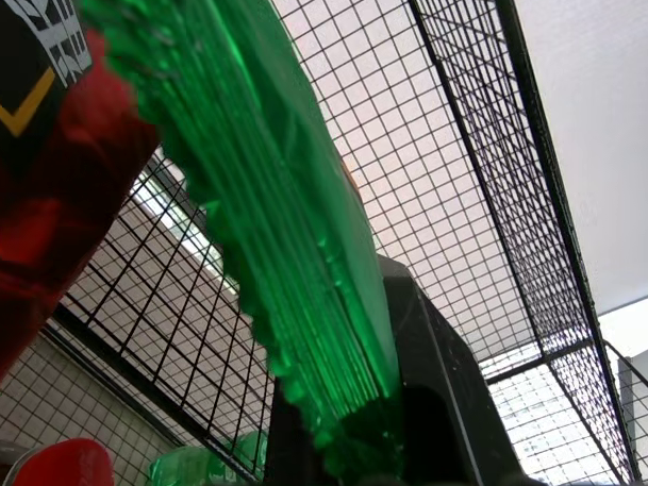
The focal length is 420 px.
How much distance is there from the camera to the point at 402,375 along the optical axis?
6.3 centimetres

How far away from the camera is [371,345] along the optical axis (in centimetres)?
5.8

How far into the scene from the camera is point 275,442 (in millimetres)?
66

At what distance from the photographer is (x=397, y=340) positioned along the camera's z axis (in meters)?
0.066

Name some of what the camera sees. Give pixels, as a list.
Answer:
- green bag [271, 201]

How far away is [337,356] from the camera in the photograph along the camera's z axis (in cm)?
5.7

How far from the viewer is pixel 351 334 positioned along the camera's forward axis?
57 mm

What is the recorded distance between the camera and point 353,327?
0.189 feet
